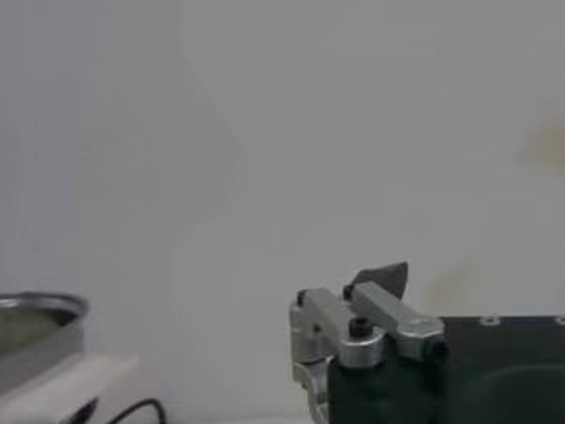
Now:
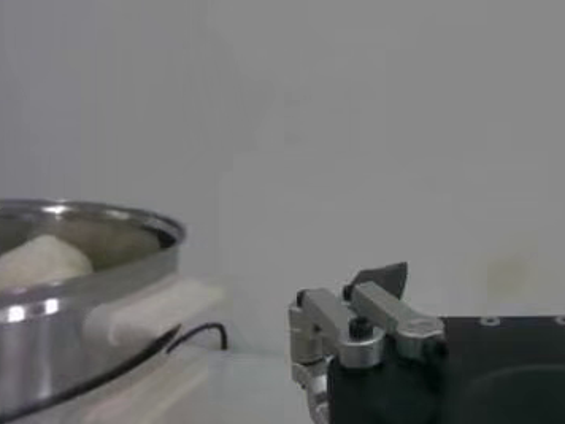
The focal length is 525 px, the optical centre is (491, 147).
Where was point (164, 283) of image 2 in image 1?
[65, 365]
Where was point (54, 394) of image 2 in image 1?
out of view
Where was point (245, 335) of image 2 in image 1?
[185, 406]
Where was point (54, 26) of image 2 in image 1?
out of view
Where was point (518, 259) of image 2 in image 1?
[459, 271]
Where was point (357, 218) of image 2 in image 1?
[288, 259]
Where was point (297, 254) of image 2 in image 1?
[229, 309]
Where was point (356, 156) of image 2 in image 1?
[276, 196]
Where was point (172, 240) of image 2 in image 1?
[71, 317]
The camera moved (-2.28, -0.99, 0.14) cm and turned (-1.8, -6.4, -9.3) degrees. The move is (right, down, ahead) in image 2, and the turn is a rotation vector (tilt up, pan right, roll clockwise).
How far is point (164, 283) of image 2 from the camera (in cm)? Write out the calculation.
In image 1: (65, 365)
Lens distortion: too large to triangulate
Depth: about 37.1 cm
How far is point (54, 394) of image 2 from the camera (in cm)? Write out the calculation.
In image 1: out of view, so can't triangulate
Depth: about 30.0 cm
